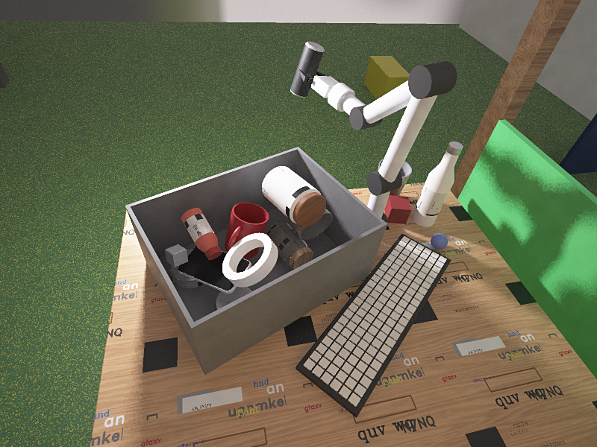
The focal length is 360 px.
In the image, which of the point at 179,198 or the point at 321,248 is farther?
the point at 321,248

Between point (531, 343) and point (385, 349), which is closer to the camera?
point (385, 349)

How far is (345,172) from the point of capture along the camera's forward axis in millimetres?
2528

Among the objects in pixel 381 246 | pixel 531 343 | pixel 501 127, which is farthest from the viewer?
pixel 501 127

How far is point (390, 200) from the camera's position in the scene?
3.026 ft

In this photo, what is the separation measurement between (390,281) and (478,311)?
0.194m

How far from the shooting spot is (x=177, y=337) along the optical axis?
67.8 cm

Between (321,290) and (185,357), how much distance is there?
0.917 ft

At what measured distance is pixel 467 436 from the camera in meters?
0.595

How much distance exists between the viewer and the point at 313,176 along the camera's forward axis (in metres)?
0.834

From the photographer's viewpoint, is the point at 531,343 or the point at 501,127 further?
the point at 501,127

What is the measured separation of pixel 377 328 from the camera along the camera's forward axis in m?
0.707

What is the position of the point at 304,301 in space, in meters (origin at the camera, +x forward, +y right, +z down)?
(0.687, 0.011, 0.149)

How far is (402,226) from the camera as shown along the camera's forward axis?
0.933 m

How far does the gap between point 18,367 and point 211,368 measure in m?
1.326

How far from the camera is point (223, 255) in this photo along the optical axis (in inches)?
28.33

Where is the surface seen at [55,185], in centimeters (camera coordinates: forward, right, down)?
(221.8, -150.4, -23.3)

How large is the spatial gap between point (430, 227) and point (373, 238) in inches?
12.43

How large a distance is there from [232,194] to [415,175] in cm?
202.7

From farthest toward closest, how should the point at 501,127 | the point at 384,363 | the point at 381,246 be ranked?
the point at 501,127 > the point at 381,246 > the point at 384,363

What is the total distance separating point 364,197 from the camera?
1003 mm

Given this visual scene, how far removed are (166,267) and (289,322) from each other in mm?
300

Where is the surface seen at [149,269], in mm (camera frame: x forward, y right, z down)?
(782, -325, 100)
